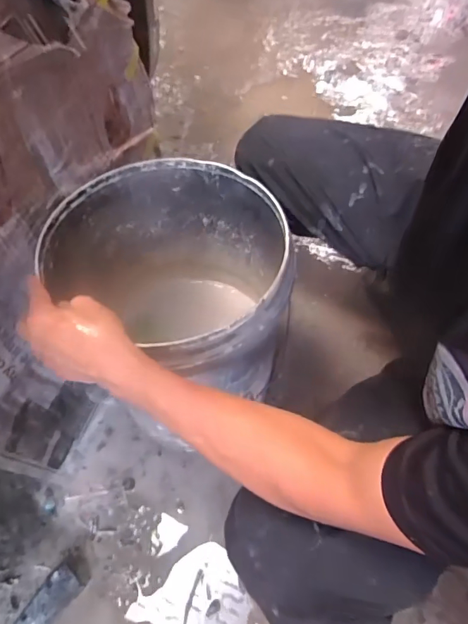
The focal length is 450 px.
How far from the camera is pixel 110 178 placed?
0.61 metres

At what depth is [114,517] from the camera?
0.70 meters

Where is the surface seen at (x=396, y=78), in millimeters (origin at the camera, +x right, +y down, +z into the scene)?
(487, -702, 1349)

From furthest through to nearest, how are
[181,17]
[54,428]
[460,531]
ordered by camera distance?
[181,17] > [54,428] > [460,531]

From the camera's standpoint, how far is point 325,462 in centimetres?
38.0

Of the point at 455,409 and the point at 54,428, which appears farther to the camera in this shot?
the point at 54,428

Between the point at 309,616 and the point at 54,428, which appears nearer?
the point at 309,616

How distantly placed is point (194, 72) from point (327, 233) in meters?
0.98

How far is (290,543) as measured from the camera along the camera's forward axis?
1.400ft

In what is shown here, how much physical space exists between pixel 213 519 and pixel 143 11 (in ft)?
2.83

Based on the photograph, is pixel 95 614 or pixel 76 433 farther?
pixel 76 433

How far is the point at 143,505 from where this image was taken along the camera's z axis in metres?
0.71

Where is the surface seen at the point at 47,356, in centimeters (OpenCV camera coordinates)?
(-18.4, 4.4, 44.4)

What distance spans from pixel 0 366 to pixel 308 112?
1168 millimetres

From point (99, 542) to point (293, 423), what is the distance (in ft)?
1.46

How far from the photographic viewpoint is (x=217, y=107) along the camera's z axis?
4.481 ft

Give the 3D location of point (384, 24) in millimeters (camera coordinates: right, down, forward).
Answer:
(518, -987, 1543)

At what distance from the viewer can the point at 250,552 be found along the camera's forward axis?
1.459 ft

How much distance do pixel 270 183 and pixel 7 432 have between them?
1.711 ft

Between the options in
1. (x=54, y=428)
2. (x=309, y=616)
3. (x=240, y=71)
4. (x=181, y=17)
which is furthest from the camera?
(x=181, y=17)

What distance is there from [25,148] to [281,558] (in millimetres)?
525

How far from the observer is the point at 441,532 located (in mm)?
296

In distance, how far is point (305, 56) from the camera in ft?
4.71
